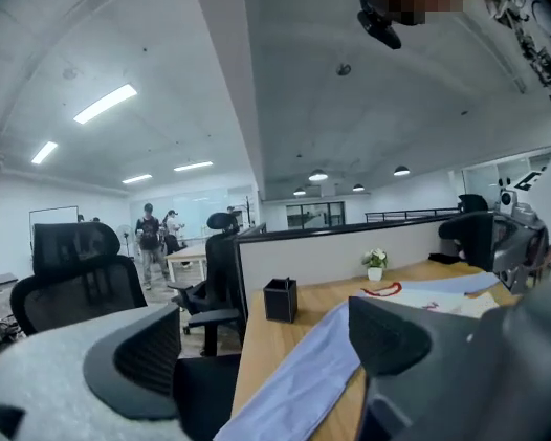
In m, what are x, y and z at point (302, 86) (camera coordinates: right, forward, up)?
(0.521, 2.437, 2.490)

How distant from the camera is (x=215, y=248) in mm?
983

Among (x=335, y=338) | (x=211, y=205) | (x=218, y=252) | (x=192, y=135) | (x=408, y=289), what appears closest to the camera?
(x=335, y=338)

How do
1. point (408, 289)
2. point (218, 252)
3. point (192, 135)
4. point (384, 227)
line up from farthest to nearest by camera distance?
1. point (192, 135)
2. point (218, 252)
3. point (384, 227)
4. point (408, 289)

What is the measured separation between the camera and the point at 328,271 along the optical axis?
73.8cm

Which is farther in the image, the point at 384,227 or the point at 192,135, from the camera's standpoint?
the point at 192,135

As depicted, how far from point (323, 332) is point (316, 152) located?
5.528 meters

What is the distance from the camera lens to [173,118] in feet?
8.992

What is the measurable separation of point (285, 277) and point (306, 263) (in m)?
0.119

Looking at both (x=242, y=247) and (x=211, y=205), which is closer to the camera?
(x=242, y=247)

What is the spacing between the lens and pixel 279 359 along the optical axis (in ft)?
0.969

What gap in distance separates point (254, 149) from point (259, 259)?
199.2 centimetres

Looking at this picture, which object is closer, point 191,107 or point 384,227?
point 384,227

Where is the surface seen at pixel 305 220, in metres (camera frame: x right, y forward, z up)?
(1.367, 7.177, 0.004)

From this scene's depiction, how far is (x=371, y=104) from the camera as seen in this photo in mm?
2815

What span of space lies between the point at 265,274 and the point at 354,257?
1.485 feet

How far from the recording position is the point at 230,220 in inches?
47.95

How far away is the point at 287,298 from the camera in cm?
43.8

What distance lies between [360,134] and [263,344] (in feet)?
17.351

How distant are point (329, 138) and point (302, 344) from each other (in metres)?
5.065

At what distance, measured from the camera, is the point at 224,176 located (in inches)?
209.04

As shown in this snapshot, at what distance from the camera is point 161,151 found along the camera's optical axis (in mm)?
3781

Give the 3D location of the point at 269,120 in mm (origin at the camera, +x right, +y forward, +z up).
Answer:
(-114, 3378, 2337)
